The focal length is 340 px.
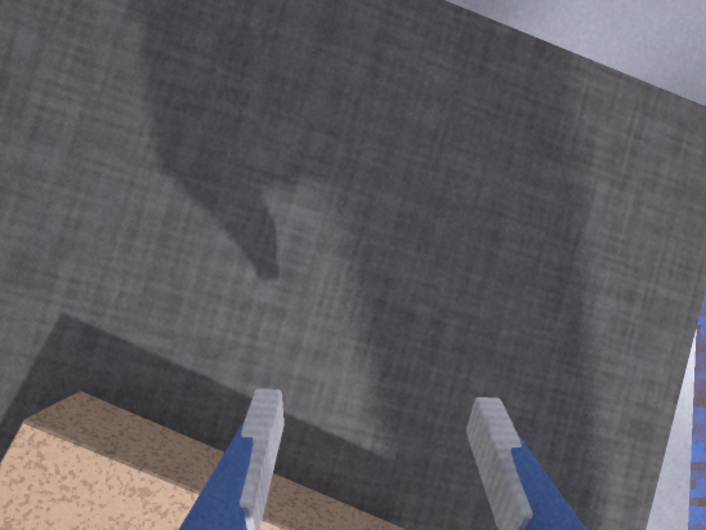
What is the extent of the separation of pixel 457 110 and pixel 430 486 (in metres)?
0.19

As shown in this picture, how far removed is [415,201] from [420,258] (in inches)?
1.09

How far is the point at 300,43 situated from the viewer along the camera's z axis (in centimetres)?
16.2

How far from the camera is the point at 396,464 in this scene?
16.2 cm

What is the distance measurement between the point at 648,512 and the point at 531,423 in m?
0.09

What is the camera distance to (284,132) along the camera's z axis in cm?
15.9

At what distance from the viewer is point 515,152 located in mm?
174

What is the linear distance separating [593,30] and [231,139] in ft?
0.64

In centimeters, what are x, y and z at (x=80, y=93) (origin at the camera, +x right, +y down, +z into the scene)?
(-11.7, -7.4, 14.9)

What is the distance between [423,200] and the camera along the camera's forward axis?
6.57 inches

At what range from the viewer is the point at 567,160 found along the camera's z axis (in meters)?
0.18

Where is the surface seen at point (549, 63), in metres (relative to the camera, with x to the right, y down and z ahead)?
(0.101, -0.103, 0.177)

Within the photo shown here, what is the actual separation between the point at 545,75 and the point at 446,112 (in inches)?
2.27

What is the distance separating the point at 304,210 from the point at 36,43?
0.432 ft

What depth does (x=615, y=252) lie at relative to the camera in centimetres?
17.9

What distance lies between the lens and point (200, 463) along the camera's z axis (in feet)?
0.45

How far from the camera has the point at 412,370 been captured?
0.538 feet

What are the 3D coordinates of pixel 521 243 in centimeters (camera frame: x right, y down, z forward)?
(8.6, -1.1, 17.3)
